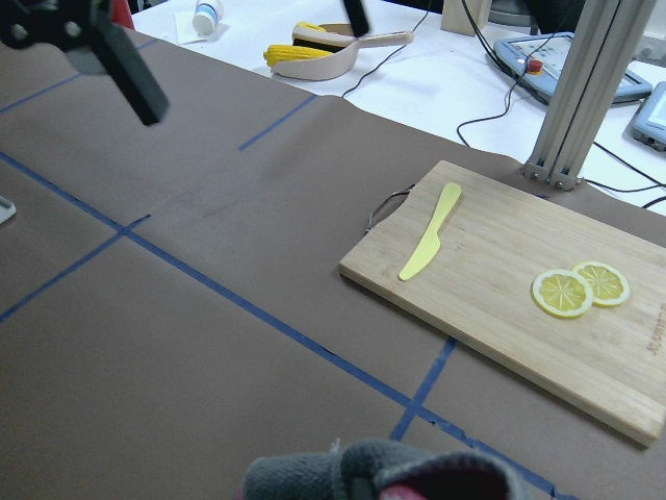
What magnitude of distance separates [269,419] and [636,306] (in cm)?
38.1

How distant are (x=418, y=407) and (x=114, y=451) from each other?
264mm

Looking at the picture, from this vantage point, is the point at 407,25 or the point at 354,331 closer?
the point at 354,331

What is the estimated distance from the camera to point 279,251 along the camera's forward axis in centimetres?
56.5

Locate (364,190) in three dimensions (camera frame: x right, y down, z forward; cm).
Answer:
(4.1, -7.8, 64.1)

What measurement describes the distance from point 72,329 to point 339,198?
0.34m

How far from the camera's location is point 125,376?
1.493 ft

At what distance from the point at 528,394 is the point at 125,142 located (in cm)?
63.9

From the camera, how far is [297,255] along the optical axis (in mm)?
560

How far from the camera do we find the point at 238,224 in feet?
1.96

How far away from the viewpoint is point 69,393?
0.44 meters

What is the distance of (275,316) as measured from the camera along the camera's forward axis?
19.75 inches

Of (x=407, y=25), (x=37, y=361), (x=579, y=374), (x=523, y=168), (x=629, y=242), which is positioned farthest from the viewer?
(x=407, y=25)

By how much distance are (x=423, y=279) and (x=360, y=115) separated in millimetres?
360

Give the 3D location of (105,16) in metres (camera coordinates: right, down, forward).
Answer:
(-0.149, -0.151, 0.312)

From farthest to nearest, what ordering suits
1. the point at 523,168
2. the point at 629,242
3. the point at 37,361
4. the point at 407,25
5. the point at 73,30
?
the point at 407,25 → the point at 523,168 → the point at 629,242 → the point at 37,361 → the point at 73,30

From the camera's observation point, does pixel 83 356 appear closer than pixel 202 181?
Yes

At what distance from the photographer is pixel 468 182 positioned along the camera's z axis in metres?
0.62

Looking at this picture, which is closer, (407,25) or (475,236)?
(475,236)

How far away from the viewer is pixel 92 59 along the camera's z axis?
0.32m

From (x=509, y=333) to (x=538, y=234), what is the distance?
151mm

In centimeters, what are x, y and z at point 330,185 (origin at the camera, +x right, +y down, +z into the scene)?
(-0.5, -8.4, 64.8)

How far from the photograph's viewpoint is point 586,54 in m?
0.52
